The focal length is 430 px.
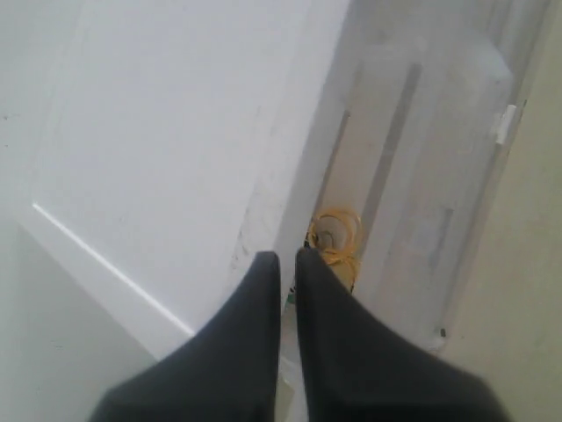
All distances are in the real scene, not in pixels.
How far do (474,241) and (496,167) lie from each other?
0.062 m

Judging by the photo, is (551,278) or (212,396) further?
(551,278)

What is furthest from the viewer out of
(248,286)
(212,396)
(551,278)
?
(551,278)

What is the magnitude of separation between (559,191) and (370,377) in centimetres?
32.6

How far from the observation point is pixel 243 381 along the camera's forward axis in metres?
0.058

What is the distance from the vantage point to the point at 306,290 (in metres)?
0.096

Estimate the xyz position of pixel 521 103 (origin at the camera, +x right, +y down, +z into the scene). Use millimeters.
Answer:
(194, -71, 349)

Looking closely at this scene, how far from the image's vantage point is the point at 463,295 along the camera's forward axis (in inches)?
13.73

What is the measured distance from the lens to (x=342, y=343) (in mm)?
73

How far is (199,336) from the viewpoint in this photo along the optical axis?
0.250 feet

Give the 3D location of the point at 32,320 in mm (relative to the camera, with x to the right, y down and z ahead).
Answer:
(-209, 109, 370)

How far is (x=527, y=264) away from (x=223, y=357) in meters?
0.324

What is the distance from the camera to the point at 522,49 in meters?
0.346

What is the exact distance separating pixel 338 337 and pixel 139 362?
1.520 ft

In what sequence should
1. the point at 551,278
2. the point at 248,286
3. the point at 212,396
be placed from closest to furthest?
the point at 212,396, the point at 248,286, the point at 551,278

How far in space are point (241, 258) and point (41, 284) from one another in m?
0.270

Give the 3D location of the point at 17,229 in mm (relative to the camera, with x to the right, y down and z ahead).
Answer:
(-206, 29, 343)

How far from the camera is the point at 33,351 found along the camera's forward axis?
1.248 ft

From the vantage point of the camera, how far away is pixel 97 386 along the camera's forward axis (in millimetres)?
445

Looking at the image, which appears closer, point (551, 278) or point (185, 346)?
point (185, 346)

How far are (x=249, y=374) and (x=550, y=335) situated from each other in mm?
323

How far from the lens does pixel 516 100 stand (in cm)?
35.2

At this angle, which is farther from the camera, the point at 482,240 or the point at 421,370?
the point at 482,240
